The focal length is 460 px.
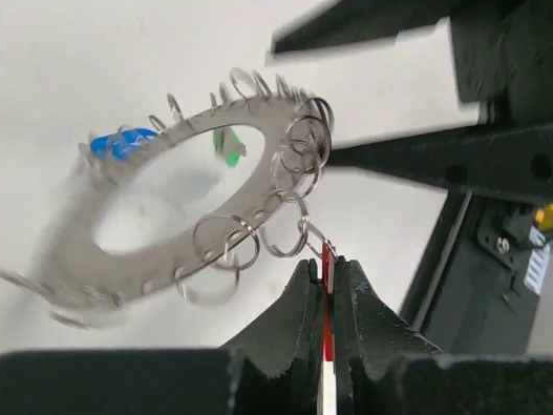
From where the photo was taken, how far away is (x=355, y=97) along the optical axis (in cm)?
44.4

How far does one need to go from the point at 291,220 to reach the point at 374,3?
25.0 centimetres

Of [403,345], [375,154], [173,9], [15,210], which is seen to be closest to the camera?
[403,345]

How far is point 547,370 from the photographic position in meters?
0.029

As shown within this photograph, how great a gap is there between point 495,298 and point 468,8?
1.216ft

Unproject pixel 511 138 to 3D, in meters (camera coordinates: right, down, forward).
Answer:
(0.068, -0.020, 0.124)

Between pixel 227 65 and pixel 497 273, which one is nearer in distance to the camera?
pixel 227 65

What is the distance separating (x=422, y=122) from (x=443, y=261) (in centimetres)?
14.8

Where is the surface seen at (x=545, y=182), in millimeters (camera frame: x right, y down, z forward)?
(74, -7, 116)

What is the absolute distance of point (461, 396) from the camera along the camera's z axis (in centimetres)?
2.9

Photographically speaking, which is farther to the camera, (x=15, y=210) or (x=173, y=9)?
(x=173, y=9)

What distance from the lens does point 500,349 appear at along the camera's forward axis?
44.0 centimetres

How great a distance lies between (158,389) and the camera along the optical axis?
1.27 inches

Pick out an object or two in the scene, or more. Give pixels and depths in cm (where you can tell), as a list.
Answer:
- blue key [124, 143]
- red key [326, 285]: 11.3 cm
- keyring [152, 257]
- green key [227, 144]: 38.3 cm

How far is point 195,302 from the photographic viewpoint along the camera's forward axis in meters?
0.346

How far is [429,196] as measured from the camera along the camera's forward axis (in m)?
0.451

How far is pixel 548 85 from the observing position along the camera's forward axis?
13.2cm

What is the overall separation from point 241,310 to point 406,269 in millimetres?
164
